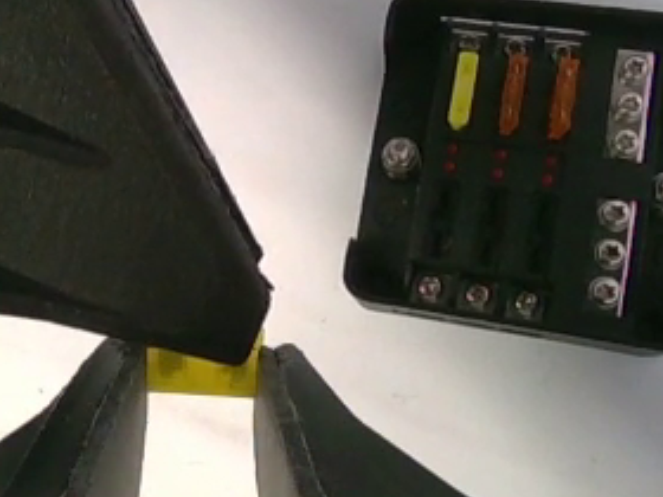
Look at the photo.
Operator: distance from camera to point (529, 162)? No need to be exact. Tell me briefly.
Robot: About 248mm.
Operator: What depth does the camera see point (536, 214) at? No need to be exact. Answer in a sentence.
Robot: It's roughly 247mm from the lens.
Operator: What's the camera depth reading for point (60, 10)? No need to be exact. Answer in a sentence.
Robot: Point (60, 10) sits about 107mm away.
